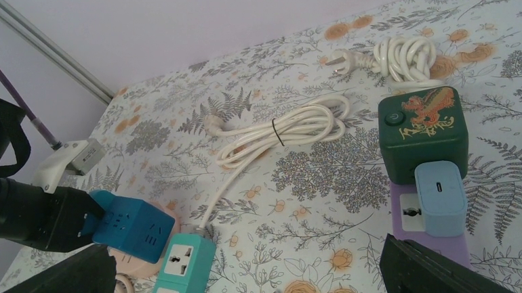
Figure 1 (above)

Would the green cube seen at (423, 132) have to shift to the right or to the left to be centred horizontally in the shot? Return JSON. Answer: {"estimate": "left"}
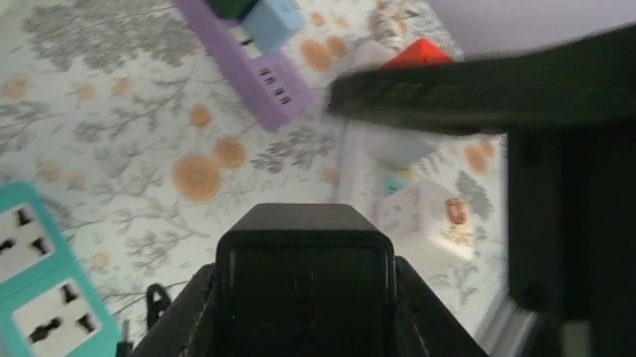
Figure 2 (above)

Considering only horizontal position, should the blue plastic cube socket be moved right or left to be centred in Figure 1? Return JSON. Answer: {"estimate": "left"}
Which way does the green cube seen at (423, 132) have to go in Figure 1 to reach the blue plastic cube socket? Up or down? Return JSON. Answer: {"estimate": "down"}
